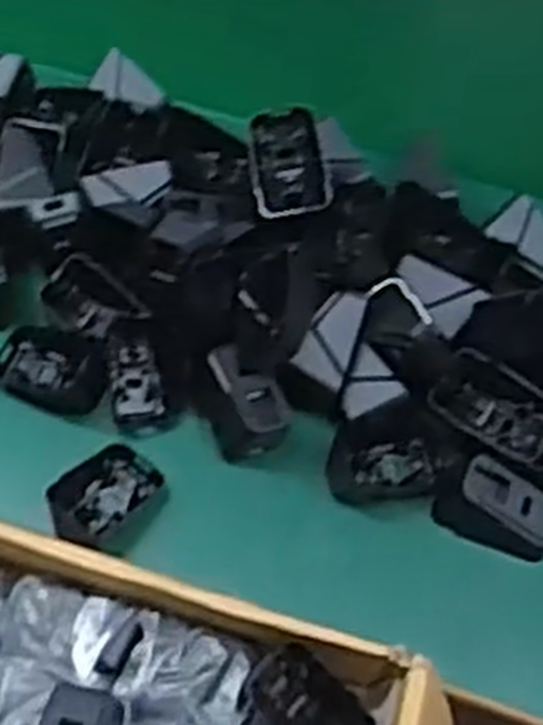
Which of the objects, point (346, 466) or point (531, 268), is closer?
point (346, 466)

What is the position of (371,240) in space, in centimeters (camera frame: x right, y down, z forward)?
(6.4, -7.8, 74.4)

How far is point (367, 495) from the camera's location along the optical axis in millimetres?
706

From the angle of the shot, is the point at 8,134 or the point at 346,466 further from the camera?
the point at 8,134

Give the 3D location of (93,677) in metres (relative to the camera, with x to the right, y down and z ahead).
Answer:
(-0.100, 0.176, 0.638)

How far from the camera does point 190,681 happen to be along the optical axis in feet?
2.059

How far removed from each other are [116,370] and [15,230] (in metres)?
0.121

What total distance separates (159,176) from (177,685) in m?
0.348

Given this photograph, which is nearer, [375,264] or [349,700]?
[349,700]

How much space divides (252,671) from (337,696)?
0.158 feet

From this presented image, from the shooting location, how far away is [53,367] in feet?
2.477

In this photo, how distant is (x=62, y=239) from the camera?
0.778 meters

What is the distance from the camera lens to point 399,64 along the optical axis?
2.432 m

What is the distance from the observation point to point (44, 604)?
2.156 ft

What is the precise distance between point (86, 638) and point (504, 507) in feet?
0.844

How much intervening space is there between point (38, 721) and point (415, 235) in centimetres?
38.8

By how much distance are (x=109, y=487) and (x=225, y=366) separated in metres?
0.105

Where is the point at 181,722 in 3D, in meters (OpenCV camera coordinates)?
(-0.049, 0.195, 0.624)

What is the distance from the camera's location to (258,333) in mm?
724

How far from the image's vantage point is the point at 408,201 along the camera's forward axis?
762 millimetres

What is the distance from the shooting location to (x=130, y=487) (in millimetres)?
711
